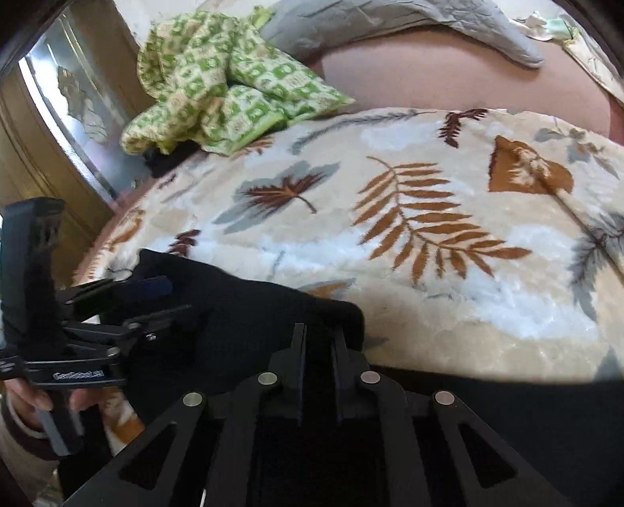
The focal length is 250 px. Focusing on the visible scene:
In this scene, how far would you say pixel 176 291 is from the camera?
0.666 ft

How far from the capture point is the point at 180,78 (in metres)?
0.35

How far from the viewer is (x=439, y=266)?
0.16 meters

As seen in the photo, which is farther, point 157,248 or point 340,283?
point 157,248

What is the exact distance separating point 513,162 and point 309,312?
0.892ft

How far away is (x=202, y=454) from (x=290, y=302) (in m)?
0.11

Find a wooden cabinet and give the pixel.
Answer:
(43, 152)

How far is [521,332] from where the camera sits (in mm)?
105

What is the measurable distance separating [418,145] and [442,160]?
4.6 cm

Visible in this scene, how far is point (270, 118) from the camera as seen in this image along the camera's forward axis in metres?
0.41

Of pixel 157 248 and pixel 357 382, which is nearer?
pixel 357 382

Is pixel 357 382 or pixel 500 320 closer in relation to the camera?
pixel 357 382

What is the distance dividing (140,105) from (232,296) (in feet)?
4.13

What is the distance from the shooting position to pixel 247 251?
0.24m

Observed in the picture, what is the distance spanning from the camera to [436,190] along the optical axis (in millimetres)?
209

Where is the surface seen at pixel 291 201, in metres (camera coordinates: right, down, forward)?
(-0.024, -0.058, 0.272)

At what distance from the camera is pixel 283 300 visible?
158mm

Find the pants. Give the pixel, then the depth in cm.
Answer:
[246,307], 16.5 cm

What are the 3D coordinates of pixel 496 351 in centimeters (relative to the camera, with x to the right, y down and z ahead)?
(11.0, 5.6, 10.6)
